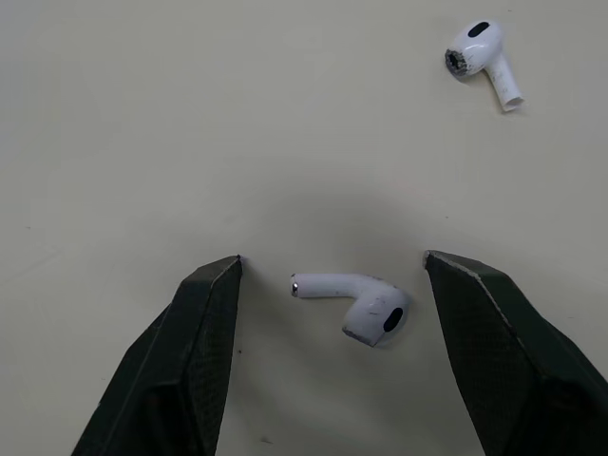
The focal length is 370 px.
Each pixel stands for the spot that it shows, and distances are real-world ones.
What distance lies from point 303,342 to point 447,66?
94 mm

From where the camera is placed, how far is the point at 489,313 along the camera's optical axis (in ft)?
0.226

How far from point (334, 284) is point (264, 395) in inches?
1.32

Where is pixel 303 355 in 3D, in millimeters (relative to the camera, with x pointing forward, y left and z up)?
(96, 1, -33)

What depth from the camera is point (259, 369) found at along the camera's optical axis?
9.5 centimetres

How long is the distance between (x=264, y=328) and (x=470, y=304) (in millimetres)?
51

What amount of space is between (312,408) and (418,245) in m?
0.051

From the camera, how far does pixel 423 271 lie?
0.100m

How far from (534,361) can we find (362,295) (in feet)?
0.142

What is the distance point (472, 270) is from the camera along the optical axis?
0.254ft

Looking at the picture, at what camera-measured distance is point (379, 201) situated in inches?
4.09

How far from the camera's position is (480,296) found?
0.238 feet

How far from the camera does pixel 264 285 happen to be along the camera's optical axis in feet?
0.328

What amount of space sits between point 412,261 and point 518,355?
0.042m

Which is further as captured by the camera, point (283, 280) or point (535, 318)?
point (283, 280)

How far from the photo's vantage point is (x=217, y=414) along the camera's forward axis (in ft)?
0.236

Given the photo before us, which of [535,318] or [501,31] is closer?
[535,318]

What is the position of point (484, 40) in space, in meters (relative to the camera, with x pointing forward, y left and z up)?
(0.106, -0.052, 0.055)

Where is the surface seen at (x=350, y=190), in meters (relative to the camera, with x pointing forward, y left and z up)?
(0.105, -0.012, 0.011)

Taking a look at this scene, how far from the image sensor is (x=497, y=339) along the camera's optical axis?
0.217 feet

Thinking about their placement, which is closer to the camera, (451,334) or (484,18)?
(451,334)
